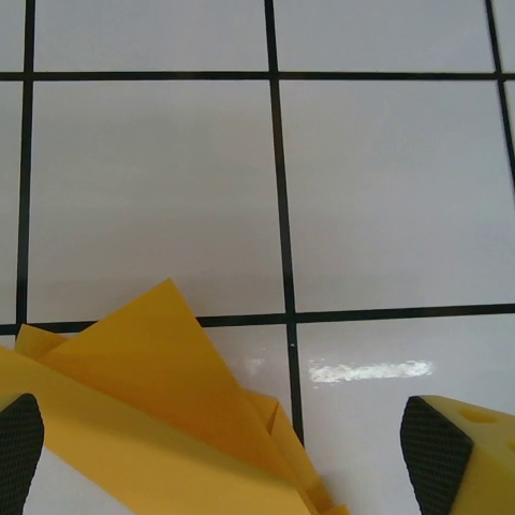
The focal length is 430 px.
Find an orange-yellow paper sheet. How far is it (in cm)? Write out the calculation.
Location: (147, 412)
Edge pixels: (100, 485), (230, 371)
Apparent size = sqrt((230 - 100)^2 + (485 - 371)^2) = 173 px
Real size: about 5.9 cm
Depth = focal length * real size / apparent size = 430 * 5.9 / 173 = 14.7 cm
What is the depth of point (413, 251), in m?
0.168
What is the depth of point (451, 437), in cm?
7.6
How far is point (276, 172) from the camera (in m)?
0.169
